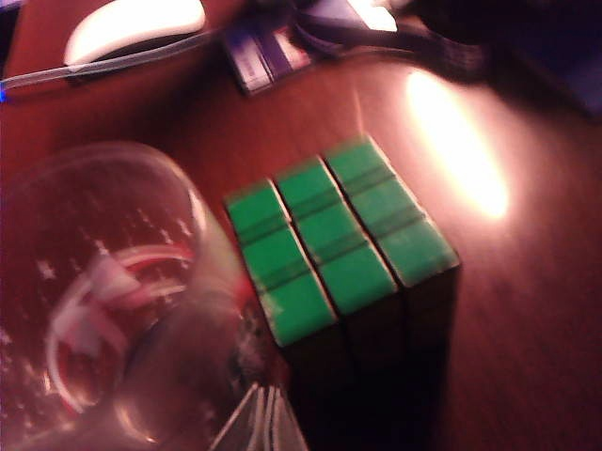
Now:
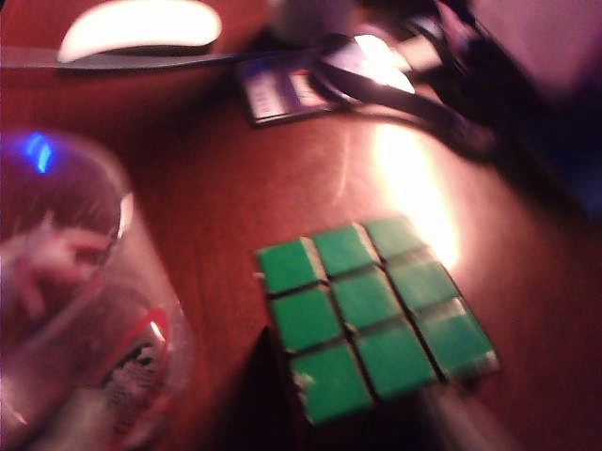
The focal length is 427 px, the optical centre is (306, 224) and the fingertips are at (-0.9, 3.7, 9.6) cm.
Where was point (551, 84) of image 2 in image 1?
out of view
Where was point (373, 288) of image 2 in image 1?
[335, 215]
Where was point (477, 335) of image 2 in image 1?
[434, 237]
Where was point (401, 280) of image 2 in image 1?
[360, 201]
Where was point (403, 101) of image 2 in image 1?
[385, 38]
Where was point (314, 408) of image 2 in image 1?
[280, 332]
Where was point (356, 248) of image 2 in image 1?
[318, 180]
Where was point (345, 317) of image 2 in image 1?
[309, 248]
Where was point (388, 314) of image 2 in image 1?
[349, 236]
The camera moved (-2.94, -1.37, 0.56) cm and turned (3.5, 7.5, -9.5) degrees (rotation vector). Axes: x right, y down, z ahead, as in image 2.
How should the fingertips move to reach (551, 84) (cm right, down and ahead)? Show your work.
Match in image 1: out of view, so can't triangulate
Depth by eye ≈ 23.6 cm
Right of the camera = (x - centre x) × depth / focal length = (551 - 306) × 23.6 / 427 = 13.5 cm
Down from the camera = (y - centre y) × depth / focal length = (84 - 224) × 23.6 / 427 = -7.7 cm
From the fingertips = (right, down, depth) - fingertips = (13.5, -7.7, 23.6) - (-0.9, 3.7, 9.6) = (14.4, -11.4, 14.0) cm
Between the fingers? no
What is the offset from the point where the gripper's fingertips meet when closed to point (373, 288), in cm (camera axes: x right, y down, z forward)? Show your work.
Match in image 1: (335, 215)
Lens distortion: small
Without the rotation = (335, 215) rotated by (-3.5, -7.5, 9.5) degrees = (278, 241)
Parallax in x = 278 - 373 = -95 px
Pixels from centre = 278 - 306 = -28 px
Depth = (focal length × move right - pixels from centre × move ahead) / parallax = (427 × (-2.94) - (-28) × 0.56) / (-95) = (-1255.38 - (-15.68)) / (-95) = -1239.7 / (-95) = 13.0 cm
Right of the camera = (x - centre x) × depth / focal length = (373 - 306) × 13.0 / 427 = 2.0 cm
Down from the camera = (y - centre y) × depth / focal length = (288 - 224) × 13.0 / 427 = 1.9 cm
From the fingertips = (right, down, depth) - fingertips = (2.0, 1.9, 13.0) - (-0.9, 3.7, 9.6) = (2.9, -1.8, 3.4) cm
Between the fingers? no
